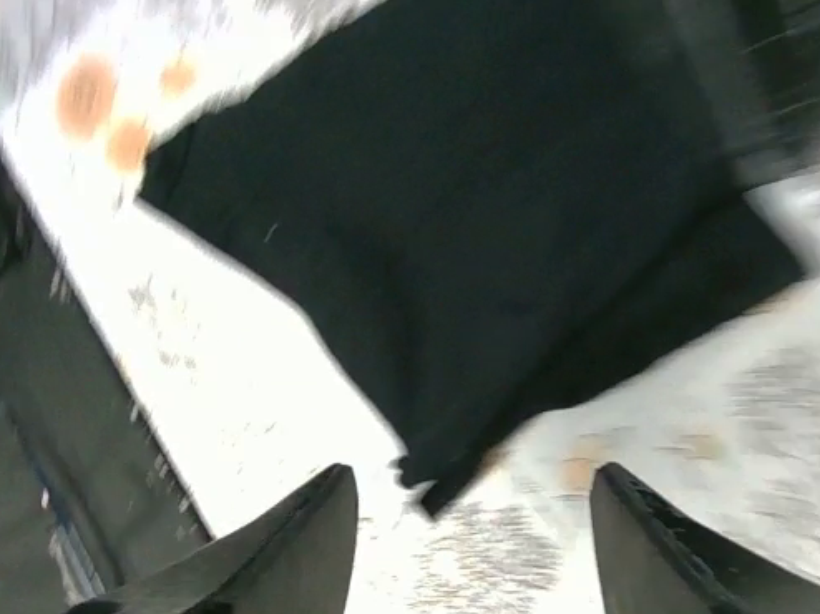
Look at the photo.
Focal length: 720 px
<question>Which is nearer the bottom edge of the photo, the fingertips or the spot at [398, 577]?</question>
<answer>The spot at [398, 577] is closer to the bottom edge than the fingertips.</answer>
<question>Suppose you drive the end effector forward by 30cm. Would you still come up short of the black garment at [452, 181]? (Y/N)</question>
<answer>N.</answer>
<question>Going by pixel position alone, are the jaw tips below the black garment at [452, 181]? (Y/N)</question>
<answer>Y.</answer>
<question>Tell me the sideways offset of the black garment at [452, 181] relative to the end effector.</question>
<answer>0.9cm left to line up with the black garment at [452, 181].</answer>
